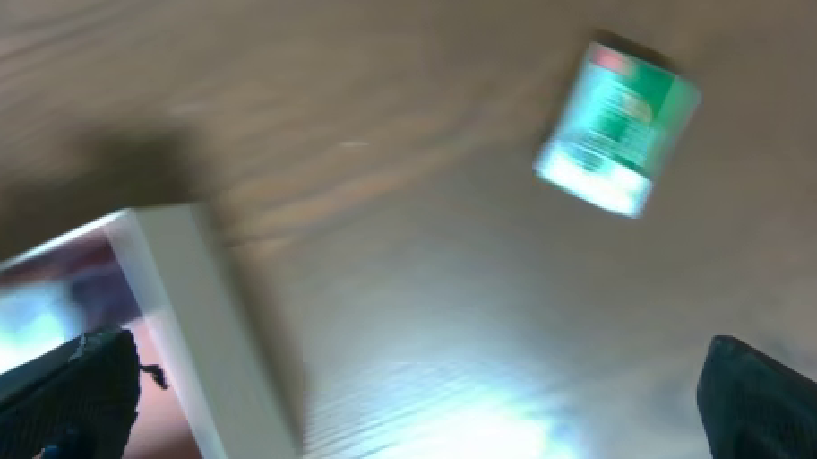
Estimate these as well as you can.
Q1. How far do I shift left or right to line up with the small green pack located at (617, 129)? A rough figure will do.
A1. Close to 0.12 m right.

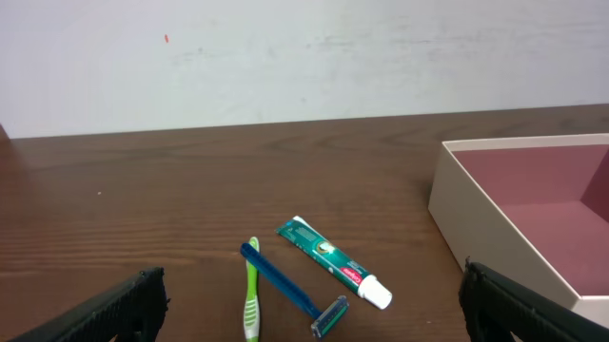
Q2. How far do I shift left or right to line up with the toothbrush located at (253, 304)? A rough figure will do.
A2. Close to 0.04 m left.

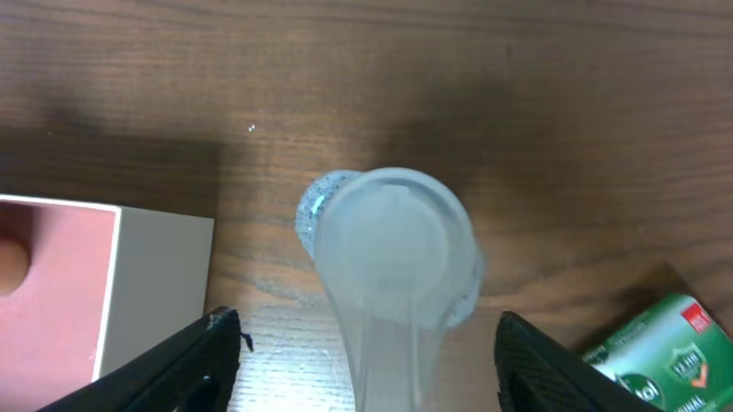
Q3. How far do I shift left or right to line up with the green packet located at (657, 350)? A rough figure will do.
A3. Close to 0.16 m right.

